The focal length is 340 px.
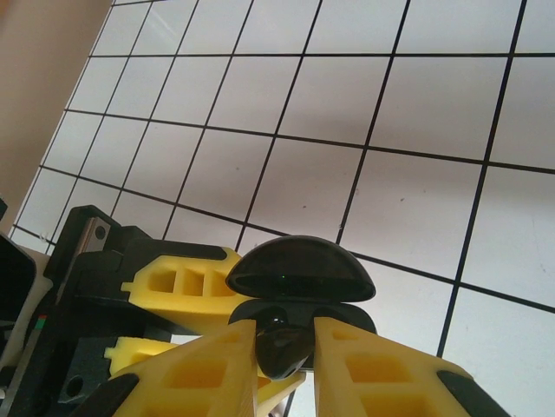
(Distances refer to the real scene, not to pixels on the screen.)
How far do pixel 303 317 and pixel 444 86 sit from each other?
0.28 metres

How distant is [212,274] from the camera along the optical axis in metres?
0.13

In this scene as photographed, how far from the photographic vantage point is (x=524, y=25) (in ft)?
0.96

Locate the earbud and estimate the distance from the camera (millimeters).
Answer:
(277, 346), 86 millimeters

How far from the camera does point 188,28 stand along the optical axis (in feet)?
1.58

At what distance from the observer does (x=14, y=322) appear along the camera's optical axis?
0.12 m

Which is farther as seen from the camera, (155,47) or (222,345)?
(155,47)

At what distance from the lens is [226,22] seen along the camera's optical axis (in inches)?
17.75

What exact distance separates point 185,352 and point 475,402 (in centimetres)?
5.4

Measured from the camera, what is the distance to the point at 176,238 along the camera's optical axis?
1.270ft

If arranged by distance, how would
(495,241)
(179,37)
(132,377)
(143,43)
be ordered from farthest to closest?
(143,43)
(179,37)
(495,241)
(132,377)

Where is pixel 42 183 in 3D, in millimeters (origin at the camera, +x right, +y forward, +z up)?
(-365, 528, 44)

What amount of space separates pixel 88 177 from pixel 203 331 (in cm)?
42.2

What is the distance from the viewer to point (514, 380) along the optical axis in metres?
0.23

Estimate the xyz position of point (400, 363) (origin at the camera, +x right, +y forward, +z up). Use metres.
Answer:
(0.024, 0.067, -0.030)

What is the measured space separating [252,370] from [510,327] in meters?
0.24

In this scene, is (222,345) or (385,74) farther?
(385,74)

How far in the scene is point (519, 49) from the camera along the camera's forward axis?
0.29m
